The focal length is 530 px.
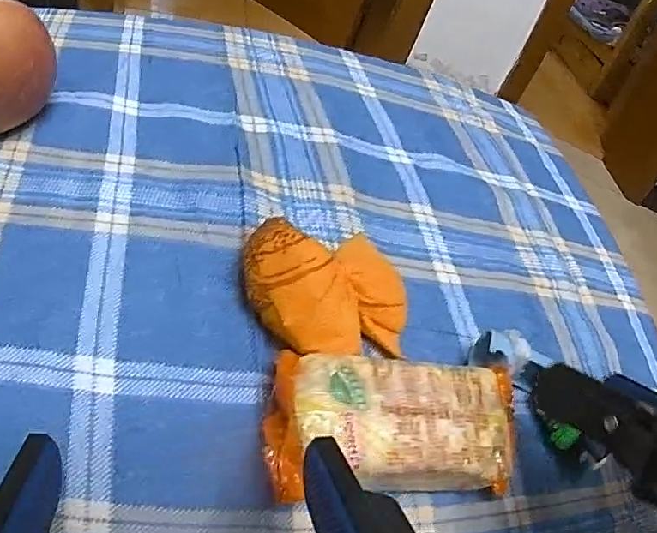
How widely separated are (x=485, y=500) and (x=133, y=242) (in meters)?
0.165

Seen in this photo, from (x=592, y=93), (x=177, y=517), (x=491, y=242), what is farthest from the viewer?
(x=592, y=93)

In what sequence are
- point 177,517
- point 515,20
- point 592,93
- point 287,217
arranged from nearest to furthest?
point 177,517 < point 287,217 < point 515,20 < point 592,93

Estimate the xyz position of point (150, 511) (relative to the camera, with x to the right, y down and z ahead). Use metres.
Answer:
(-0.047, 0.069, 0.130)

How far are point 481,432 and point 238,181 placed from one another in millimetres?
147

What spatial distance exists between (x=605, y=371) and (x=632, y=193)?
226.1 cm

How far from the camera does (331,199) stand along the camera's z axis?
0.817ft

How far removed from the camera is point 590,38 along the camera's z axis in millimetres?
3169

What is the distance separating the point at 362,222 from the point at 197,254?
0.083m

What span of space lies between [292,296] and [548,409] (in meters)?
0.101

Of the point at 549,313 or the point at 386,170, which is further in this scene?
the point at 386,170

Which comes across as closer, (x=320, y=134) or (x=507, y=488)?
(x=507, y=488)

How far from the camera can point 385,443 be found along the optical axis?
150 millimetres

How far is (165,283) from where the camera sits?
0.183 metres

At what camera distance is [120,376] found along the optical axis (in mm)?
153

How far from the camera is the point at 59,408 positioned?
0.138 metres

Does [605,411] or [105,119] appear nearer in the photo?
[605,411]

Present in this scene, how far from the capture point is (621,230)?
1.830 meters

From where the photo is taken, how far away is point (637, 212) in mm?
2055

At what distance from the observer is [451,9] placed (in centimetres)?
144.7

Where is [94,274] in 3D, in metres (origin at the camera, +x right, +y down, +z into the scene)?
(-0.082, 0.002, 0.173)

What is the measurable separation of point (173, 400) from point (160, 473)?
25 mm

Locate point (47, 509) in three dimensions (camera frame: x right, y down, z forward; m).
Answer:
(-0.056, 0.051, 0.089)
